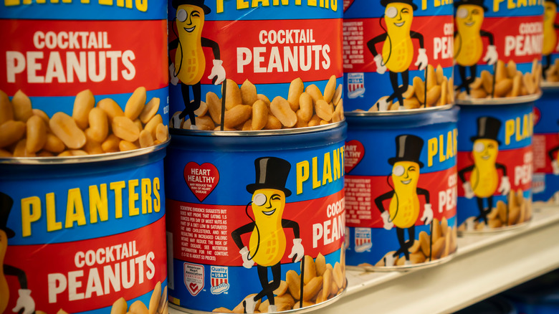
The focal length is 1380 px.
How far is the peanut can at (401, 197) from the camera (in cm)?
85.5
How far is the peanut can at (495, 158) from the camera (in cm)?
93.3
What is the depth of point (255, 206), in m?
0.779
